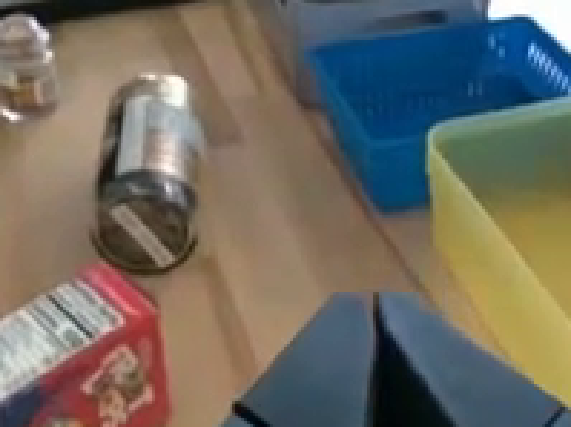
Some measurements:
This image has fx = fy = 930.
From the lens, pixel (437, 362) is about 0.09 m away.
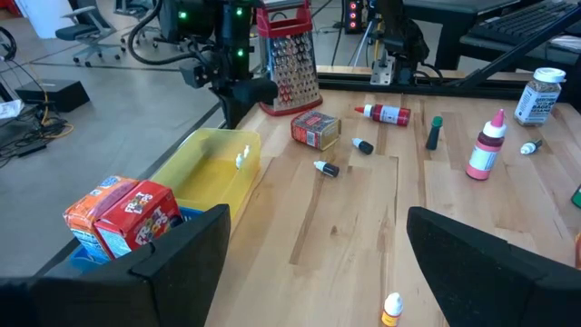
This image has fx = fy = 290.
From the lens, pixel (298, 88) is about 0.60 m away.
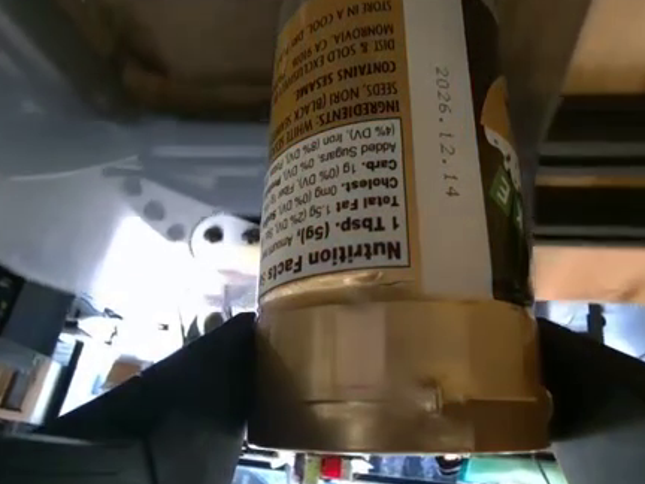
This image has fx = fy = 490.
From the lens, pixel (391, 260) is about 0.08 m away.
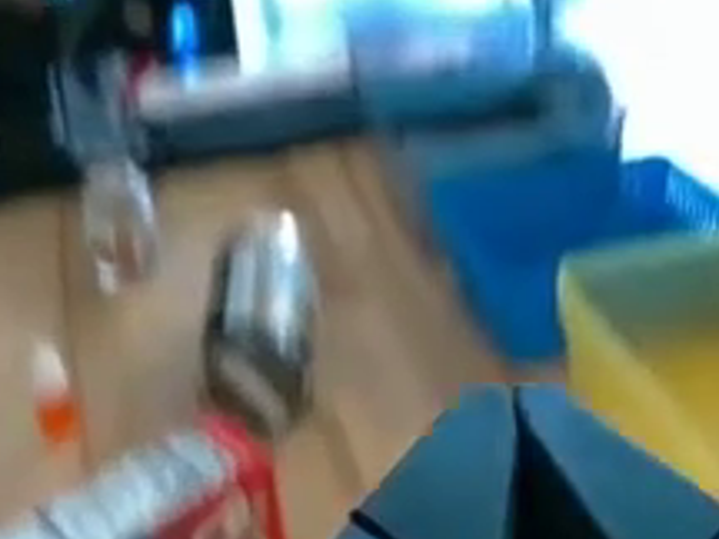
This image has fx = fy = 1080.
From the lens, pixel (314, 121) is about 0.81 m away.
